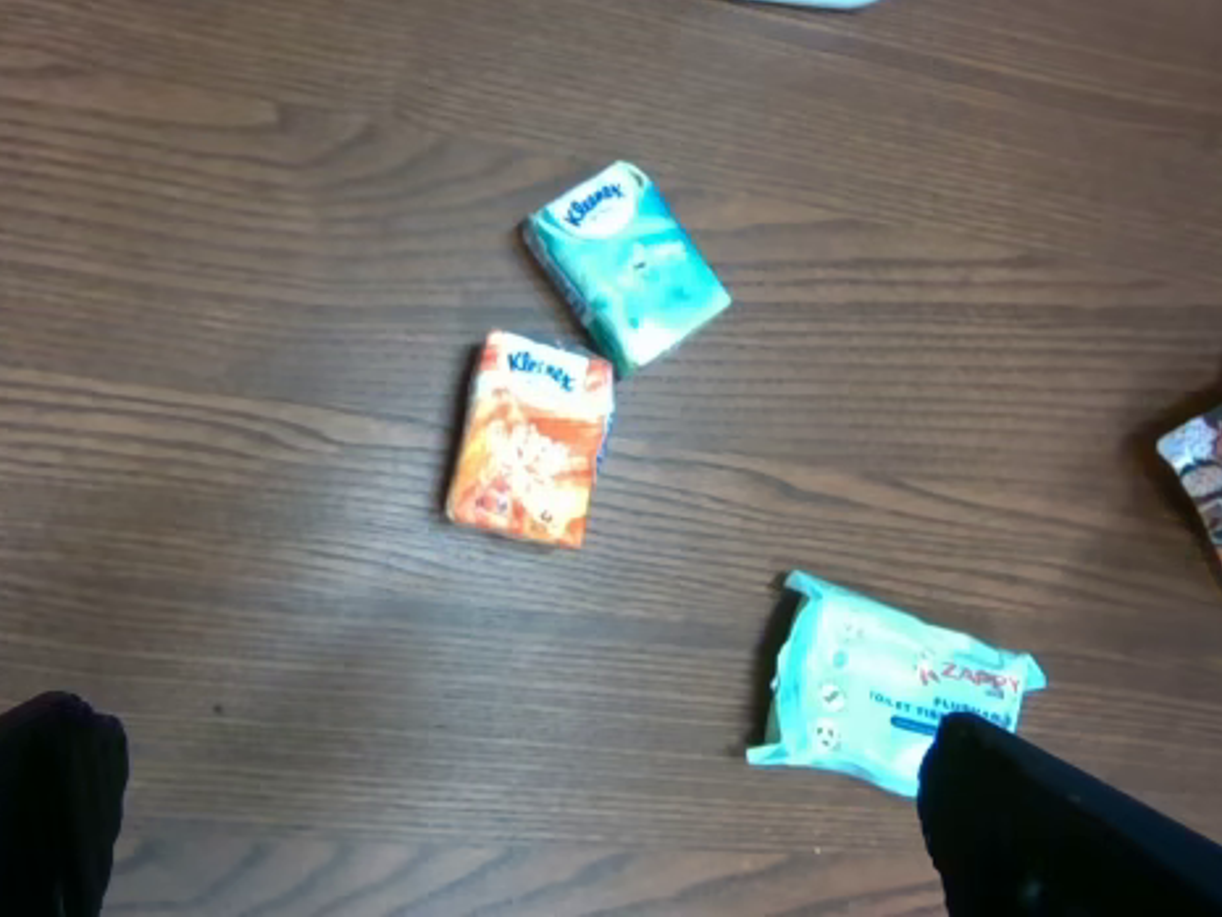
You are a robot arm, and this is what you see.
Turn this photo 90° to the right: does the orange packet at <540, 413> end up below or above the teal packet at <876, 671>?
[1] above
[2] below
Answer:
[1]
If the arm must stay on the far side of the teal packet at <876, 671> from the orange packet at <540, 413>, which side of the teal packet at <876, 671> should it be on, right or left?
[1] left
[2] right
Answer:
[2]
